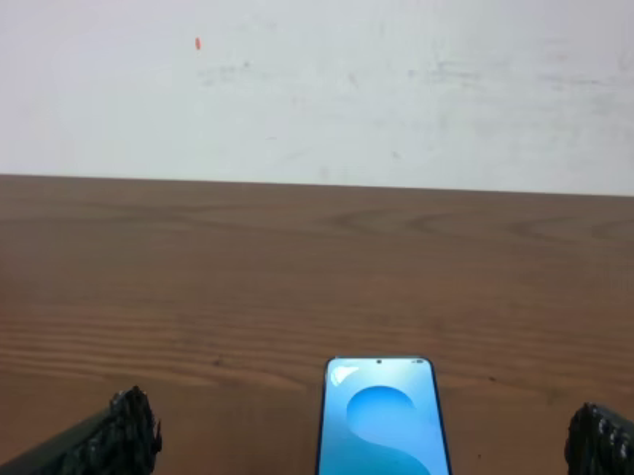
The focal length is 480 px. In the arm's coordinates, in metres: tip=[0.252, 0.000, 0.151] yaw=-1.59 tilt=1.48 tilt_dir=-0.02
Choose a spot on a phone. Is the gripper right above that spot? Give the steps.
Phone: at (385, 455)
Going straight down, the gripper lands: below the image
Offset right in the image ≈ 0.019 m
Offset up in the image ≈ 0.112 m
Image right, in the arm's axes = (cos(yaw), sin(yaw)) = (cos(-1.59), sin(-1.59)) = (-0.019, -1.000)
Image up, in the arm's axes = (-sin(yaw), cos(yaw)) = (1.000, -0.019)
Move = offset right · image right + offset up · image up = 0.019 · (-0.019, -1.000) + 0.112 · (1.000, -0.019) = (0.112, -0.021) m
Target = tip + move = (0.252, 0.000) + (0.112, -0.021) = (0.364, -0.021) m
Length of the move = √(0.112² + (-0.021)²) = 0.114 m
Lined up (within 0.02 m)? 0.114 ≥ 0.02, so no
